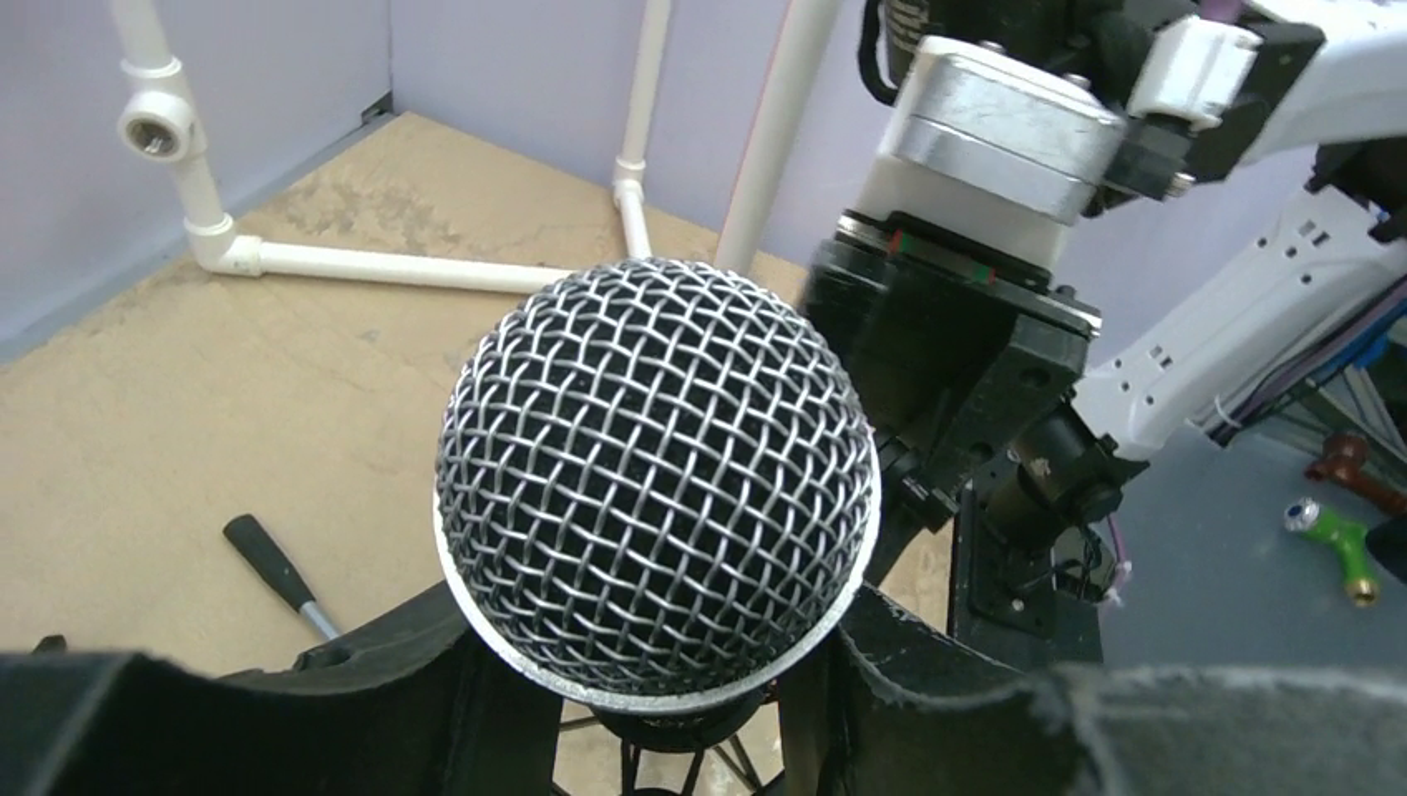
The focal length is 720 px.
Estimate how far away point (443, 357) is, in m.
0.60
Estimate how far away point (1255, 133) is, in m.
0.26
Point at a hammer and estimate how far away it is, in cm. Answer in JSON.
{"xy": [1341, 463], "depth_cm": 78.5}
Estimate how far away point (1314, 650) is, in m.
0.62
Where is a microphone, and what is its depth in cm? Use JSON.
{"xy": [657, 473], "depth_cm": 6.9}
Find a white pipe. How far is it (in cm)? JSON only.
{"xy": [788, 106], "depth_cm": 36.1}
